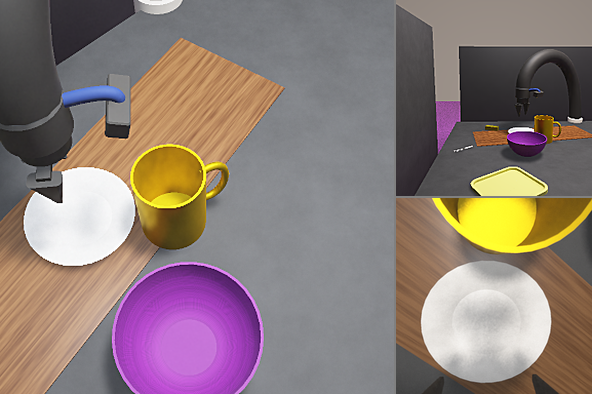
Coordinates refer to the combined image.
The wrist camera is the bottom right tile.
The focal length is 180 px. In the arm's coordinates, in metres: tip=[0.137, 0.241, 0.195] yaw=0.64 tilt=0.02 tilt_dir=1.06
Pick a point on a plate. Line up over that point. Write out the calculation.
Plate: at (485, 321)
Going straight down, the gripper lands at: (485, 325)
Error right in the image ≈ 0.001 m
Error up in the image ≈ 0.006 m
Image right, in the arm's axes = (cos(yaw), sin(yaw)) = (cos(0.64), sin(0.64)) = (0.802, 0.597)
Image up, in the arm's axes = (-sin(yaw), cos(yaw)) = (-0.597, 0.802)
Move = error right × image right + error up × image up = 0.001 × (0.802, 0.597) + 0.006 × (-0.597, 0.802) = (-0.003, 0.005) m
New position = tip + move = (0.137, 0.241) + (-0.003, 0.005) = (0.134, 0.246) m
Distance to move = √((-0.003)² + 0.005²) = 0.006 m
Already lined up (within 0.02 m)? 0.006 < 0.02, so yes
